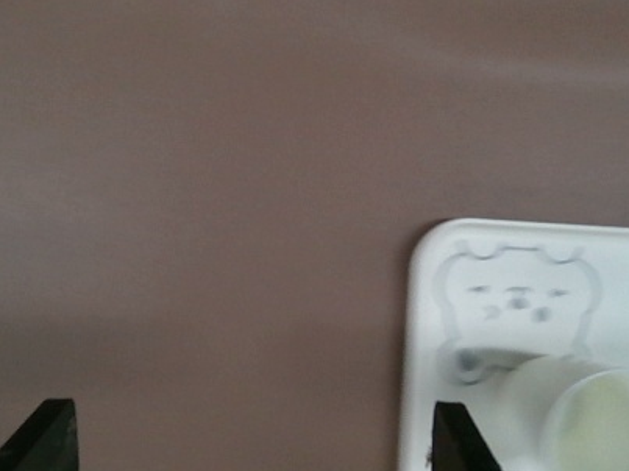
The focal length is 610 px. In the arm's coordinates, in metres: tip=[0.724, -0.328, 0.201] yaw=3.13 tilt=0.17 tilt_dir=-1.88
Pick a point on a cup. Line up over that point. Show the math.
Cup: at (615, 435)
Spot straight below the gripper: (259, 332)
Error right in the image ≈ 0.191 m
Error up in the image ≈ -0.054 m
Image right, in the arm's axes = (cos(yaw), sin(yaw)) = (cos(3.13), sin(3.13)) = (-1.000, 0.012)
Image up, in the arm's axes = (-sin(yaw), cos(yaw)) = (-0.012, -1.000)
Move = error right · image right + error up · image up = 0.191 · (-1.000, 0.012) + (-0.054) · (-0.012, -1.000) = (-0.190, 0.056) m
Target = tip + move = (0.724, -0.328) + (-0.190, 0.056) = (0.534, -0.272) m
Distance to move = √((-0.190)² + 0.056²) = 0.198 m
Already lined up (within 0.02 m)? 0.198 ≥ 0.02, so no
